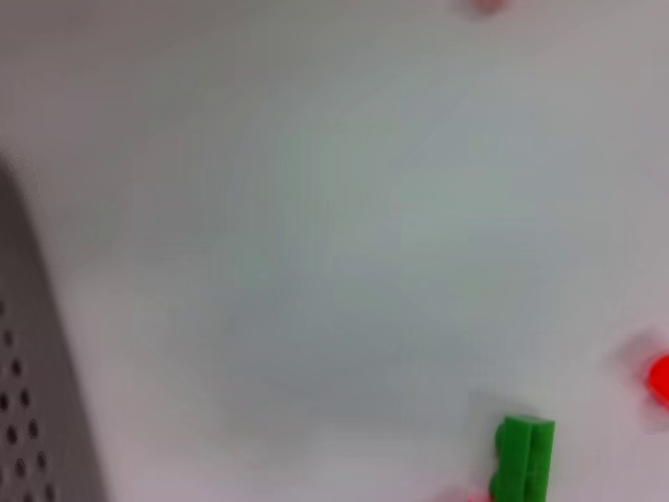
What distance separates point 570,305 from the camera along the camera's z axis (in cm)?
21.2

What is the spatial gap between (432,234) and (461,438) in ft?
0.228

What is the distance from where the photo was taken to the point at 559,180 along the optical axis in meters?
0.216

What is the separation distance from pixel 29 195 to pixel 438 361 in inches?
6.64

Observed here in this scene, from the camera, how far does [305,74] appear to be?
9.25 inches

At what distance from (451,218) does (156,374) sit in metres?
0.121

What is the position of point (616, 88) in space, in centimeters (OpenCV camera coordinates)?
(9.6, -5.6, 21.5)

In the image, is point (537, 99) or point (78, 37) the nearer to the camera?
point (537, 99)

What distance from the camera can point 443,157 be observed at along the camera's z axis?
0.223m

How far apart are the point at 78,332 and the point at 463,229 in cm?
14.8

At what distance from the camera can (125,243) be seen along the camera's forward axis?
0.242m

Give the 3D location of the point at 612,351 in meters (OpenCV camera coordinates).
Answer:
(0.092, 0.031, 0.208)

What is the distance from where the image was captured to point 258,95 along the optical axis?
0.238m

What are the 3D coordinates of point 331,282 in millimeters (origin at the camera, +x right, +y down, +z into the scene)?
(2, 10, 227)

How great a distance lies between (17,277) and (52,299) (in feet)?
0.066

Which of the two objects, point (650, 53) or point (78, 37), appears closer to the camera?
point (650, 53)

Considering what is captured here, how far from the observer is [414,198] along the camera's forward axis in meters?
0.224

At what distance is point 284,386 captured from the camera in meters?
0.227

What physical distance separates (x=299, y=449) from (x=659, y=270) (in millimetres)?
134

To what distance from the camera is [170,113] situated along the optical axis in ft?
0.799

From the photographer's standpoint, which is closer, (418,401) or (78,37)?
(418,401)
